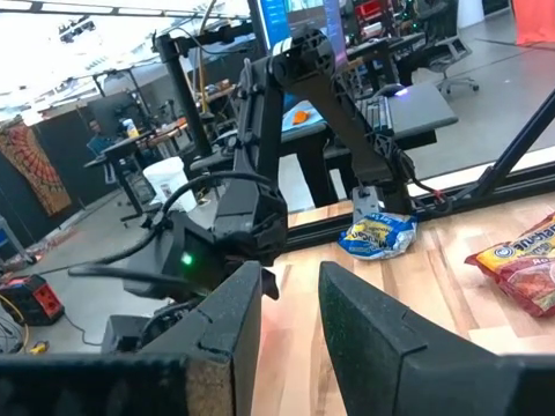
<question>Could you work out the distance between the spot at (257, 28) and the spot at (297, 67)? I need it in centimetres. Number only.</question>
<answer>61.1</answer>
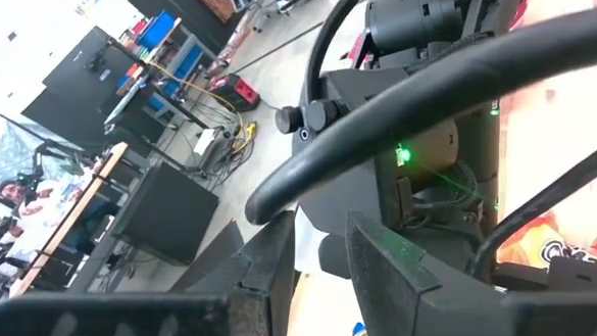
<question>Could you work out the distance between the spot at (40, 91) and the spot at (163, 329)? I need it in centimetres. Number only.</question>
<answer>476.2</answer>
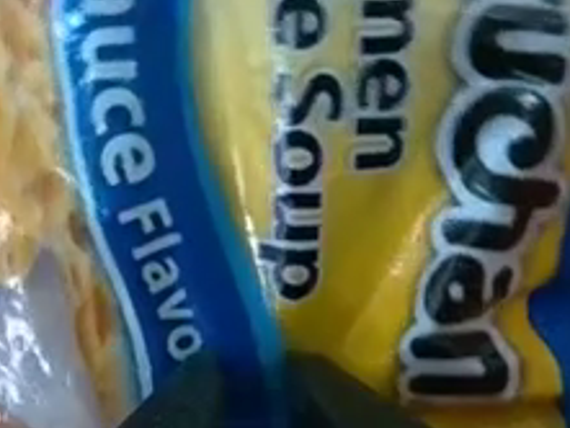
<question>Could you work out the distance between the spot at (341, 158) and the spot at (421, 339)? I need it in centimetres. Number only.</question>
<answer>2.3</answer>
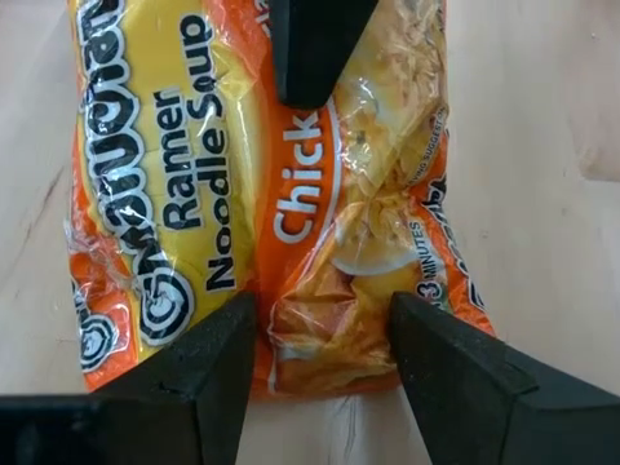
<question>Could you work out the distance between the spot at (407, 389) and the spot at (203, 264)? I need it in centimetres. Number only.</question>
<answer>5.5</answer>
